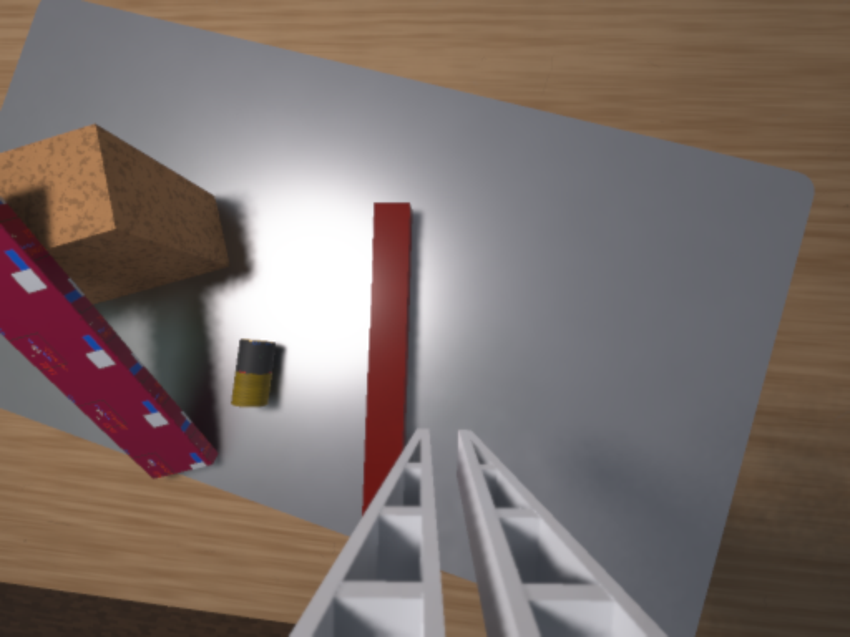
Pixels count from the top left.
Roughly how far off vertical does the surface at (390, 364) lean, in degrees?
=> 90 degrees
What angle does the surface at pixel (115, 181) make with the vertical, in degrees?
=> 1 degree
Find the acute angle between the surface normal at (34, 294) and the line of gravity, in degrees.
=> 34 degrees
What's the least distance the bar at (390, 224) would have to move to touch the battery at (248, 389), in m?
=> 0.076 m
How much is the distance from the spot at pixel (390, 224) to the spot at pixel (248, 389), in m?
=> 0.164 m
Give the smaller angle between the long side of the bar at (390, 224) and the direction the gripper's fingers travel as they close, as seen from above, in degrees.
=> 90 degrees
